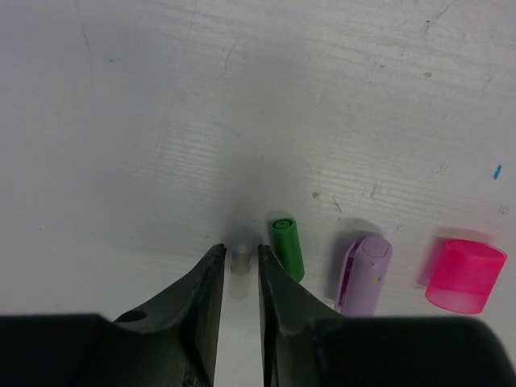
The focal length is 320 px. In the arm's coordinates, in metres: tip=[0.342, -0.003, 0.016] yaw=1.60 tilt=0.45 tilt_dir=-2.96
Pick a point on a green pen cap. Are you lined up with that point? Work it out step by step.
Green pen cap: at (284, 229)
Going straight down, the gripper lands at: (246, 243)
Error right in the image ≈ 0.018 m
Error up in the image ≈ 0.012 m
Image right, in the arm's axes = (cos(yaw), sin(yaw)) = (cos(1.60), sin(1.60)) = (-0.029, 1.000)
Image up, in the arm's axes = (-sin(yaw), cos(yaw)) = (-1.000, -0.029)
Move = error right * image right + error up * image up = 0.018 * (-0.029, 1.000) + 0.012 * (-1.000, -0.029) = (-0.013, 0.018) m
Goal = tip + move = (0.342, -0.003) + (-0.013, 0.018) = (0.329, 0.015) m
Length of the move = sqrt((-0.013)^2 + 0.018^2) = 0.022 m
Lined up (within 0.02 m)? 0.022 >= 0.02, so no
